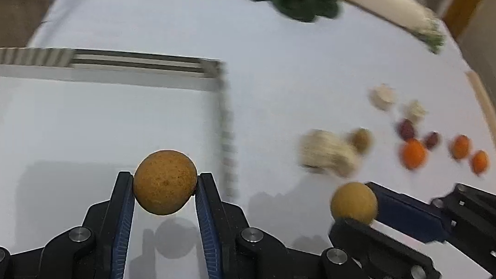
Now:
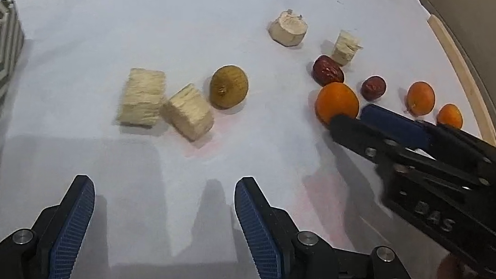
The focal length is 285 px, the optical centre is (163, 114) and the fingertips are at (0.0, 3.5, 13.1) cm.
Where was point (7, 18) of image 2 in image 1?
[225, 77]
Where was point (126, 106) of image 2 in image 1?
[317, 155]
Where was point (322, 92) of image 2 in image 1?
[406, 146]
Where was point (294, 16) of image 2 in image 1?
[387, 88]
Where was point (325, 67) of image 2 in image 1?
[406, 127]
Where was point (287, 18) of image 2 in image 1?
[383, 90]
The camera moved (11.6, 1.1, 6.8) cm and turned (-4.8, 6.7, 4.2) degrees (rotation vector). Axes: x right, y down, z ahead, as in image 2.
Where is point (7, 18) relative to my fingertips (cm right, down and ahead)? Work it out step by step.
Same point in image 1: (225, 77)
Lens distortion: too large to triangulate
Estimated depth ≈ 15.6 cm
Right of the camera ≈ -10.1 cm
Down from the camera ≈ -6.2 cm
From the fingertips = (right, down, depth) - fingertips = (-10.1, -6.2, 15.6) - (0.0, 3.5, 13.1) = (-10.1, -9.7, 2.5) cm
Between the fingers? no
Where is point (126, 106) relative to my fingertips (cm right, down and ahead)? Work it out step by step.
Same point in image 1: (317, 155)
Lens distortion: too large to triangulate
Estimated depth ≈ 14.3 cm
Right of the camera = (x - centre x) · depth / focal length = (126 - 163) · 14.3 / 285 = -1.9 cm
Down from the camera = (y - centre y) · depth / focal length = (106 - 114) · 14.3 / 285 = -0.4 cm
From the fingertips = (right, down, depth) - fingertips = (-1.9, -0.4, 14.3) - (0.0, 3.5, 13.1) = (-1.9, -3.9, 1.2) cm
Between the fingers? no
